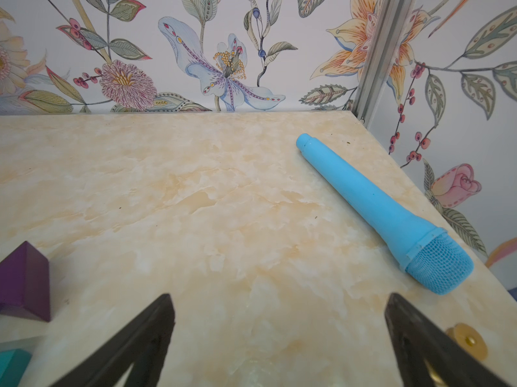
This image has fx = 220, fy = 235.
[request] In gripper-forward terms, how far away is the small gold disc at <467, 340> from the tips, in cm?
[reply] 3.6 centimeters
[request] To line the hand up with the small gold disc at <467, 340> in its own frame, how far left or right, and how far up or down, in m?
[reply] Right by 0.142 meters and down by 0.083 meters
